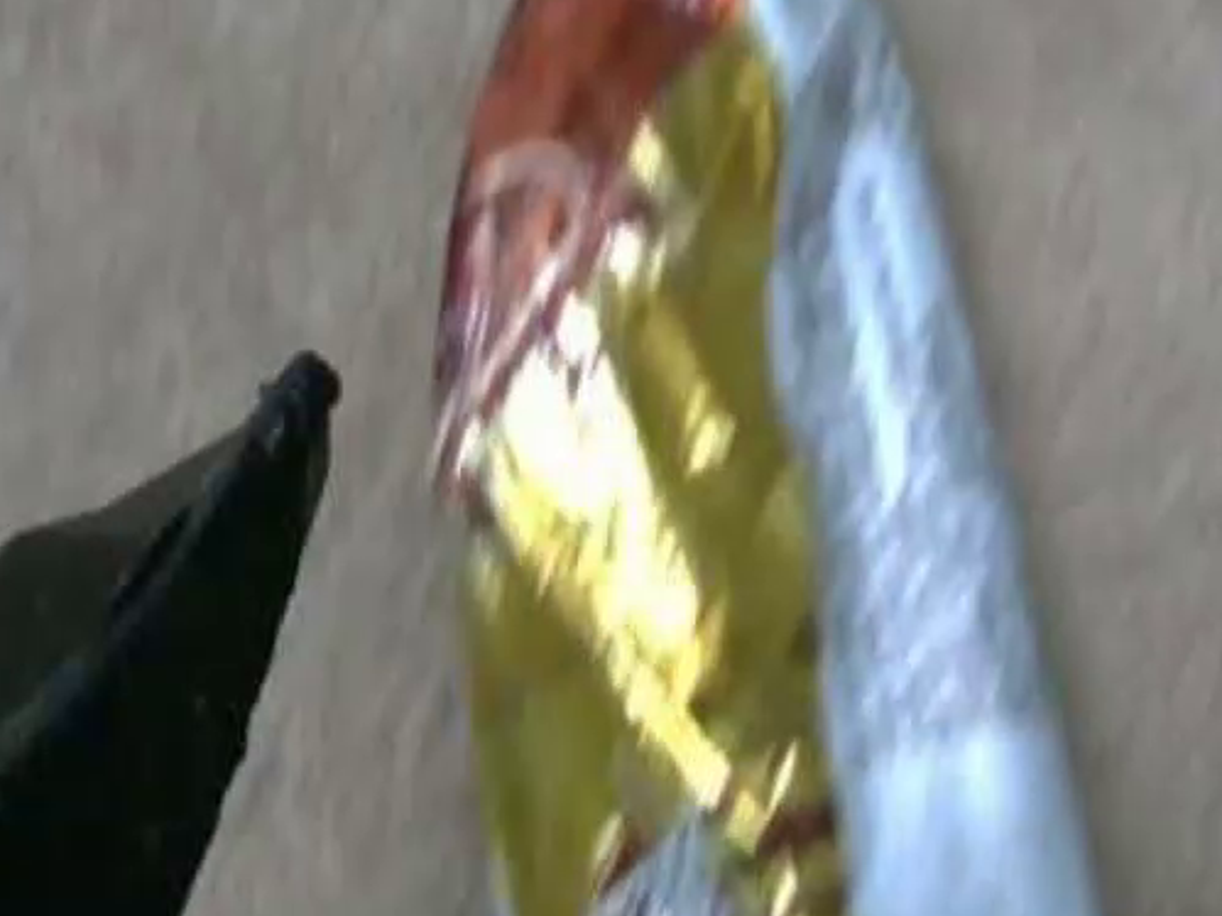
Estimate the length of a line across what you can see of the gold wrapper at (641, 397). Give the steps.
True size ≈ 3.9 cm
Edges: (441, 424), (769, 380)
Size in pixels = sqrt((769 - 441)^2 + (424 - 380)^2) = 331 px
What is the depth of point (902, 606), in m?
0.147
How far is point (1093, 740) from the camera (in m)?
0.166
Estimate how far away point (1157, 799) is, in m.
0.164
